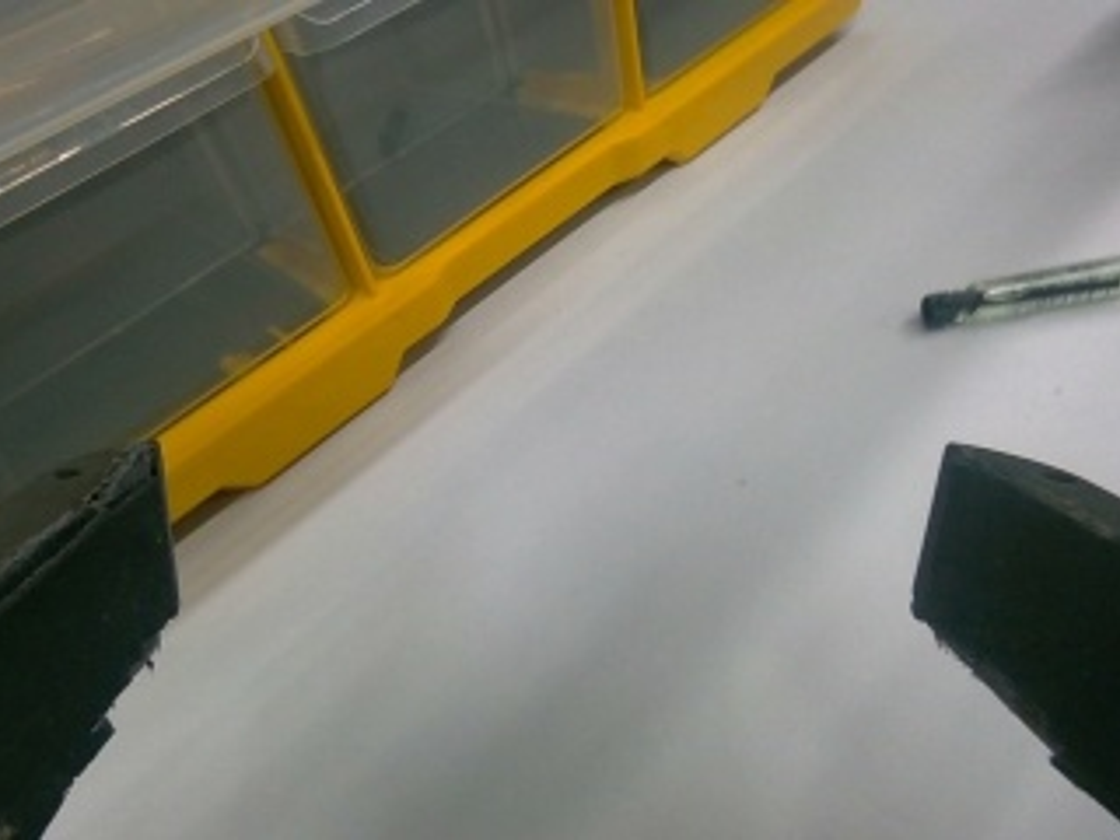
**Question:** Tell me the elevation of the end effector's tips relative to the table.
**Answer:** 61 mm

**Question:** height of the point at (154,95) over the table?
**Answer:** 102 mm

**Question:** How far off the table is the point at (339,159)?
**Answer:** 66 mm

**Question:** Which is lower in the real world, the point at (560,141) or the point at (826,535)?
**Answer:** the point at (826,535)

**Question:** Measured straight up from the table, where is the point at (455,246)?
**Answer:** 25 mm

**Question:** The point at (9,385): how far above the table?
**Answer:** 61 mm

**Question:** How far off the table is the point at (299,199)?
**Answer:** 61 mm

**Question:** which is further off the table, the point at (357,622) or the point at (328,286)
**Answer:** the point at (328,286)

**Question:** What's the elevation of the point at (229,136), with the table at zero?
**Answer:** 85 mm

